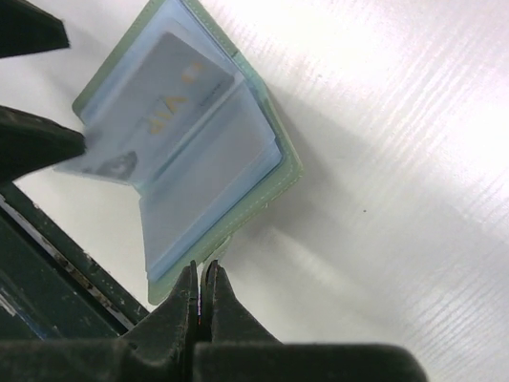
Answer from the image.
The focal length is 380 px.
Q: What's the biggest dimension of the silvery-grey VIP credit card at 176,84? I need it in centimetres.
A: about 7.9 cm
